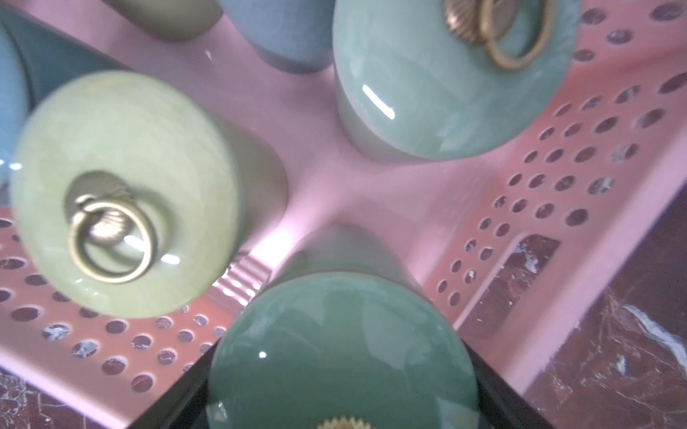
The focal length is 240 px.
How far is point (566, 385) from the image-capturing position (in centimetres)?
18.8

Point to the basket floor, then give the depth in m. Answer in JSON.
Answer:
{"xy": [371, 193], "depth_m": 0.167}

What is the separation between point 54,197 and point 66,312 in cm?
8.0

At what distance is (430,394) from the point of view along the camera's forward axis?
0.202 ft

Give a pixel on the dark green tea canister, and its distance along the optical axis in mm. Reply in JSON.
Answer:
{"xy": [340, 356], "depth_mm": 61}

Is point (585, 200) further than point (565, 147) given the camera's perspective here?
No

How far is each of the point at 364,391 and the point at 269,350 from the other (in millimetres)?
26

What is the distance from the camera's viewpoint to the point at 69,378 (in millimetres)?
100

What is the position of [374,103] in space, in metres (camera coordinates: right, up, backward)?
(0.012, 0.033, -0.080)

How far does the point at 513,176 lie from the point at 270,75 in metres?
0.165

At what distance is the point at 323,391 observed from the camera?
6.0 centimetres

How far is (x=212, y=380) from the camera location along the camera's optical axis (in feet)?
0.222

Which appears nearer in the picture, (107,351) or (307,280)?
(307,280)

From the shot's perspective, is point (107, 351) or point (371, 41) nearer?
point (371, 41)

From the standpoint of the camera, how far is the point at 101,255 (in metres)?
0.073

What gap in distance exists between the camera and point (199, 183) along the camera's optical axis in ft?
0.255

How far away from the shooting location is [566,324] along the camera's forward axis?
9.3 centimetres

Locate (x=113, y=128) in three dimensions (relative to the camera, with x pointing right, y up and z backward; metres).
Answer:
(-0.069, 0.024, -0.074)

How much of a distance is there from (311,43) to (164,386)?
0.174 metres
